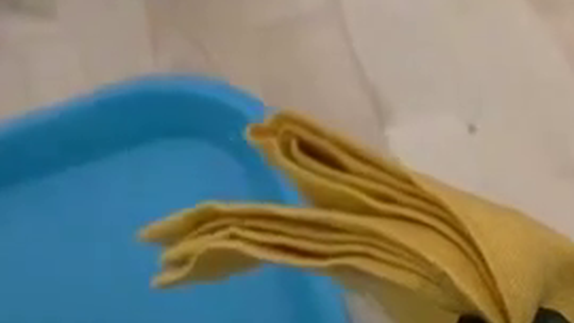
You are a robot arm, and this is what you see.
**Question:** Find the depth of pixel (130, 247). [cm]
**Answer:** Roughly 30.3 cm.

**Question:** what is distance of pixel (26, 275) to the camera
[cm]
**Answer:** Estimated at 30.8 cm.

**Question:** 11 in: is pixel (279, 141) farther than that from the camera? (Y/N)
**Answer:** N.

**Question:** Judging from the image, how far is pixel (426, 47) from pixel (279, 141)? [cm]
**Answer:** About 20.8 cm.

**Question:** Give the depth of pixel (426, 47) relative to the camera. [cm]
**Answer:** Pixel (426, 47) sits about 33.3 cm away.

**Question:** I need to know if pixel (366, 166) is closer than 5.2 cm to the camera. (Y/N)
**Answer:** N.

